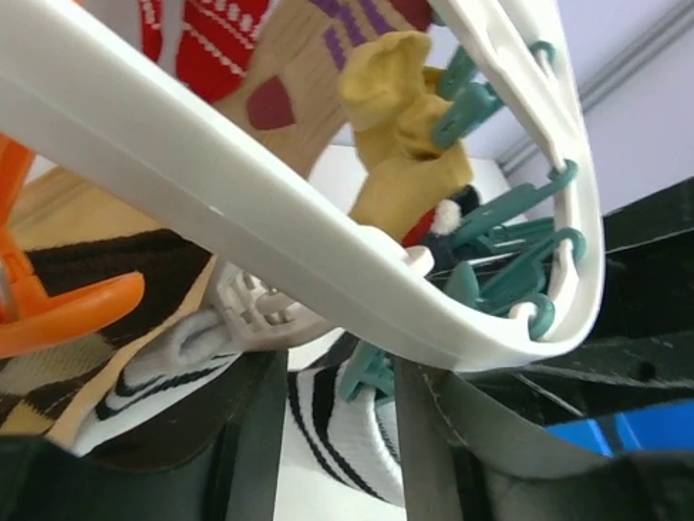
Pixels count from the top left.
**Question:** Can you estimate how far the spot at x=74, y=518 is from the spot at x=414, y=470 in centimetres? Round it. Number only.
**Answer:** 7

**Question:** Please estimate how far the spot at x=63, y=71 lies from the spot at x=171, y=211. (Unit: centimetres) Round it. Number only.
**Answer:** 2

**Question:** Which lies at a shorter distance from the camera: the spot at x=667, y=269 or the spot at x=249, y=413?
**Answer:** spot at x=249, y=413

**Question:** What is the distance between the camera and the spot at x=165, y=157 in centimetres? Round it. Number only.
**Answer:** 8

**Question:** Pick the nearer of the spot at x=74, y=518 and the spot at x=171, y=211.
**Answer:** spot at x=74, y=518

**Question:** Which is closer to the camera if you compare the spot at x=414, y=470 and the spot at x=63, y=71?
**Answer:** spot at x=63, y=71

